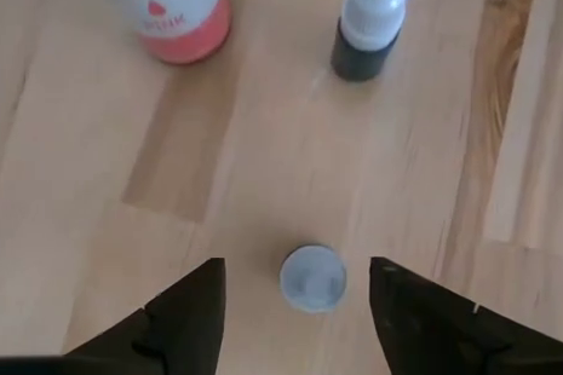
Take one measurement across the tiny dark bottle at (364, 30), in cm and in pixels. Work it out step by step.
Actual size ~ 1.7 cm
Opposite edges: (338, 26), (397, 37)
Size in the image = sqrt((397 - 338)**2 + (37 - 26)**2) = 60 px
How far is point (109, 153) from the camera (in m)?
0.144
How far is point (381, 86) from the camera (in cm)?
13.7
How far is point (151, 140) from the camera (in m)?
0.143
